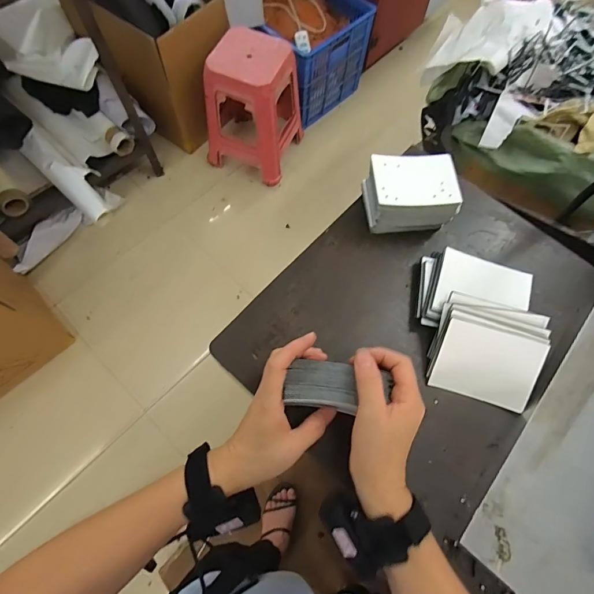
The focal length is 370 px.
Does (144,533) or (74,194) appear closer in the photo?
(144,533)

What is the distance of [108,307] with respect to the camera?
58.23 inches

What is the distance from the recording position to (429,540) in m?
0.298

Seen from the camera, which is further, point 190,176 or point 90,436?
point 190,176

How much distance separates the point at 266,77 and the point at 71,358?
129.3 cm

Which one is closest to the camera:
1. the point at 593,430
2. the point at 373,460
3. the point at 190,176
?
the point at 373,460

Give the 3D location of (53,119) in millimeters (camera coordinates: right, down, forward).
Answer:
(-988, -718, 1488)

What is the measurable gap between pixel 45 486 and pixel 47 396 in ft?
1.248

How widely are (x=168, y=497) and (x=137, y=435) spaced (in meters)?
1.214

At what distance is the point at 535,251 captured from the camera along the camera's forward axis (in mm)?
496

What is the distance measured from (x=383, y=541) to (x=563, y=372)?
0.896 ft

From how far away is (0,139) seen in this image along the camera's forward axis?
1.331 m

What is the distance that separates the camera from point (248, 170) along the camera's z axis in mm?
1746

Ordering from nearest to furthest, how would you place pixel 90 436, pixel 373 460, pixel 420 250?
pixel 373 460 → pixel 420 250 → pixel 90 436

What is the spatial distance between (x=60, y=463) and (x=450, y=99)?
6.237ft

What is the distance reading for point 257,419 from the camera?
334mm

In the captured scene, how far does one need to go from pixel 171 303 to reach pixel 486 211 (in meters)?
1.372

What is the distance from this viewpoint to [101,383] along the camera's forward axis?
1.523 metres

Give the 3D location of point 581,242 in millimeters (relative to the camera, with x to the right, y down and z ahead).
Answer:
(461, -88, 595)

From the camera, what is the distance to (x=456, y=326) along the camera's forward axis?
16.09 inches

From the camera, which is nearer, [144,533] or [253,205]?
[144,533]

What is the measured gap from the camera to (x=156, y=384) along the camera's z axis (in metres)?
1.669

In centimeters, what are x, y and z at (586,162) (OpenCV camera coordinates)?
(62.6, -29.2, 79.3)
